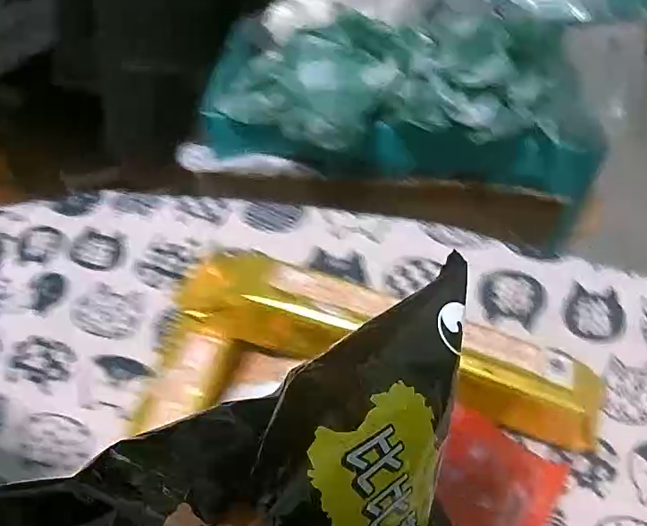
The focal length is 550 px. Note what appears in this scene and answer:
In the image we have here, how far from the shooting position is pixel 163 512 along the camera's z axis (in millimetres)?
64

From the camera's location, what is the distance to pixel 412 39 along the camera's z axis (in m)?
0.418

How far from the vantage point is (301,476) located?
73mm

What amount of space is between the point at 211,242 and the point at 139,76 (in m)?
0.185

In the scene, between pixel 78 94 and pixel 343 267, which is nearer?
pixel 343 267

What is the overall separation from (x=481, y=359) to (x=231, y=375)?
0.120m

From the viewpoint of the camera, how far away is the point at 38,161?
0.848m

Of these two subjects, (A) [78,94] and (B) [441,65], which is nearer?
(B) [441,65]

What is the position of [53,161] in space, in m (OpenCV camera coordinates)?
(-0.461, -0.192, 0.871)

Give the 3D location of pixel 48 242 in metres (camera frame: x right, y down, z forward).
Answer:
(-0.183, -0.019, 0.340)

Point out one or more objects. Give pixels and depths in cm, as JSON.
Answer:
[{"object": "crumpled black snack bag", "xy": [258, 523], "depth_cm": 7.0}, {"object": "teal bin", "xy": [399, 103], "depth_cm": 39.6}]

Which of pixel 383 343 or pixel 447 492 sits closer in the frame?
pixel 383 343

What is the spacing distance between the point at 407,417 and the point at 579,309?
24.3 cm

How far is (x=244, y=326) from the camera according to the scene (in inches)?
10.33

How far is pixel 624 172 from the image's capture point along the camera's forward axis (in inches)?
37.61

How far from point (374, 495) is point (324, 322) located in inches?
6.69

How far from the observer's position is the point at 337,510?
7.7cm

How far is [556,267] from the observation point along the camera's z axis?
0.299 metres
